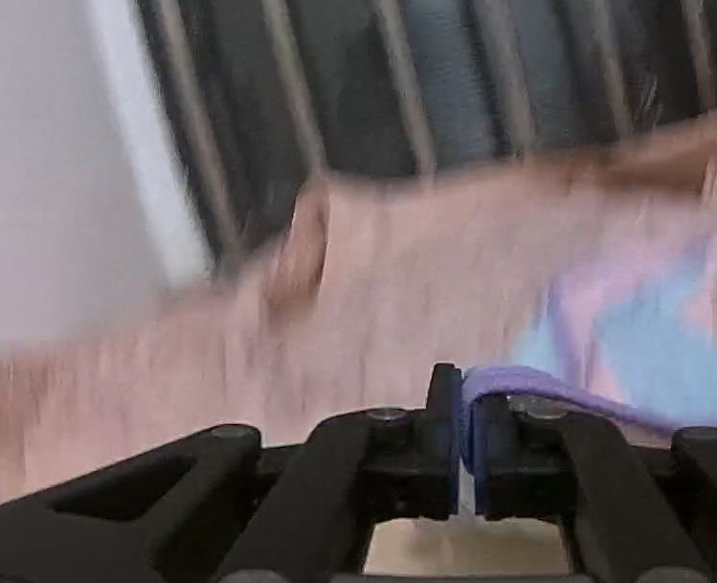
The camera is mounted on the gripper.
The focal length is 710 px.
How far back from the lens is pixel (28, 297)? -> 64.9 centimetres
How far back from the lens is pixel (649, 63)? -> 93.9 centimetres
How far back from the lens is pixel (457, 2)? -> 88.3 centimetres
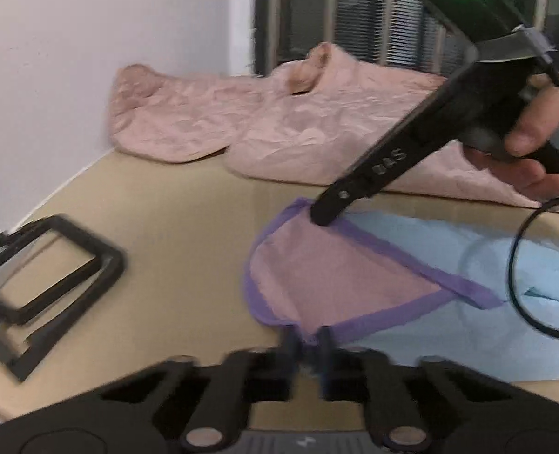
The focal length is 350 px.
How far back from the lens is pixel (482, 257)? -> 22.9 centimetres
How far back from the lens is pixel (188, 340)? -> 18.2 centimetres
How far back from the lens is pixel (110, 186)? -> 34.3 centimetres
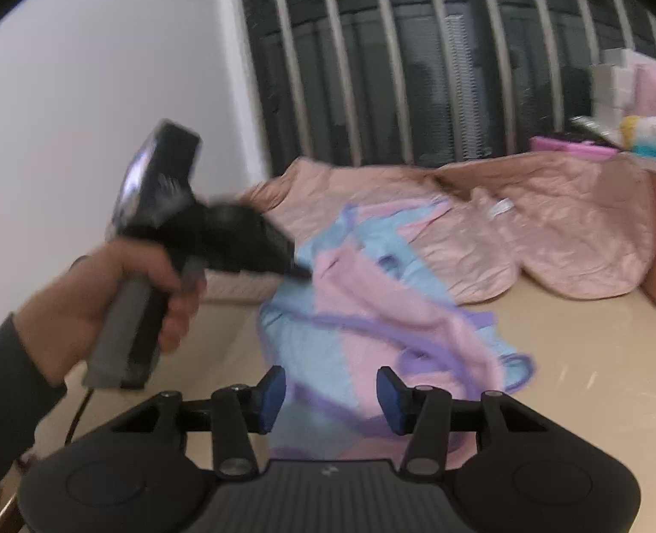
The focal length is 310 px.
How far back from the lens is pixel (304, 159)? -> 79.4 centimetres
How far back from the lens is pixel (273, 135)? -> 91.2 centimetres
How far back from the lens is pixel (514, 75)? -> 58.5 centimetres
